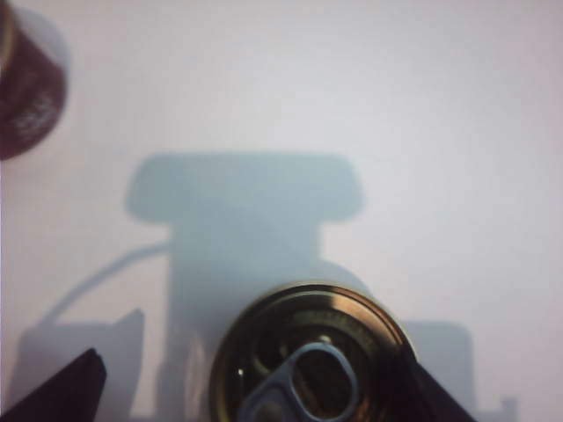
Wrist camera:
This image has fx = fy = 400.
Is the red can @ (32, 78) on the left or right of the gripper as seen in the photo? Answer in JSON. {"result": "left"}
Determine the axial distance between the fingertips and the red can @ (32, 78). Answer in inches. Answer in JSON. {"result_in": 2.4}
